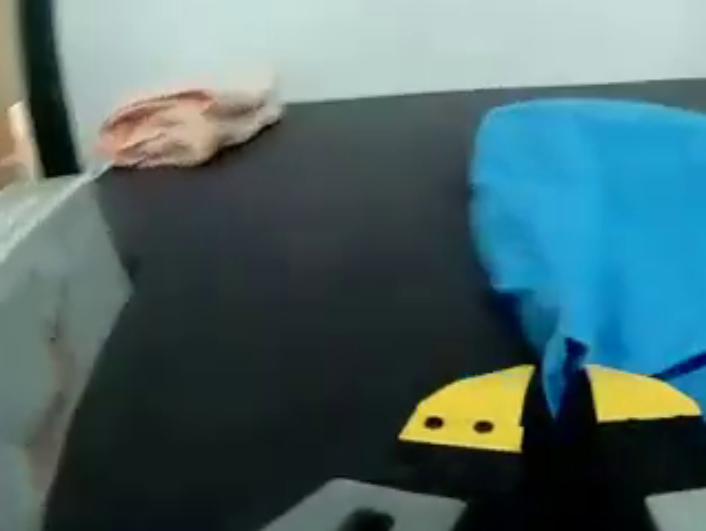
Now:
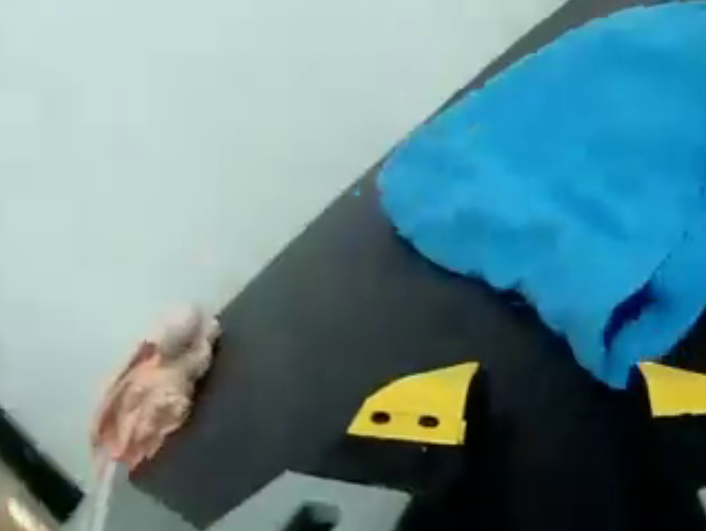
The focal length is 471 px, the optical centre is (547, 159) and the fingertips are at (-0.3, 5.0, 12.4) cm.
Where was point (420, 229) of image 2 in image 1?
[487, 191]
